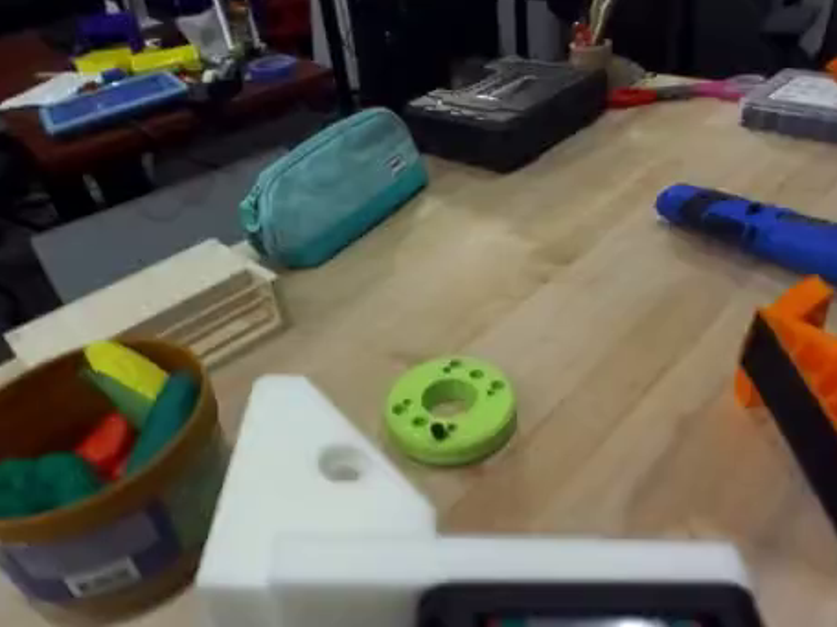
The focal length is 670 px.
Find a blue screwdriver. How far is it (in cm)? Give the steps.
Pixel: (786, 241)
Edges: (777, 266), (795, 212)
Size in pixels = sqrt((795 - 777)^2 + (266 - 212)^2) = 57 px
Physical size ≈ 4.6 cm
Distance from the camera = focal length * physical size / size in pixels = 670 * 4.6 / 57 = 54.1 cm
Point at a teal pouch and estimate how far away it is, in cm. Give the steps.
Pixel: (337, 184)
Edges: (300, 144), (364, 234)
Size in pixels = sqrt((364 - 300)^2 + (234 - 144)^2) = 110 px
Physical size ≈ 10.8 cm
Distance from the camera = focal length * physical size / size in pixels = 670 * 10.8 / 110 = 65.8 cm
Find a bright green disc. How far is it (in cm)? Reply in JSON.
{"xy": [449, 409], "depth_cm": 46.4}
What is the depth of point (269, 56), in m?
1.719
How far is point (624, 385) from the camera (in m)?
0.469
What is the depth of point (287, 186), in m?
0.630
